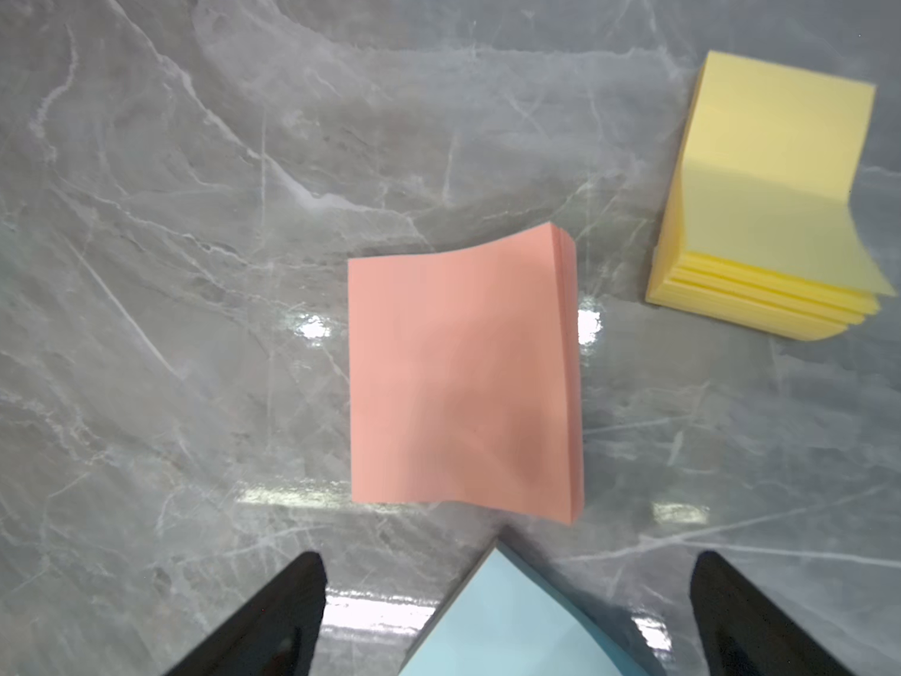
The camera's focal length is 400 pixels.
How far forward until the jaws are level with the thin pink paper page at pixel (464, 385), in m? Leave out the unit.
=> 0.046
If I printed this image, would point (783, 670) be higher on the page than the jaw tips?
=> no
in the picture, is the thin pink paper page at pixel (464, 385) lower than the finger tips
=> no
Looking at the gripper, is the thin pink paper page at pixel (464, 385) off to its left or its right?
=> left
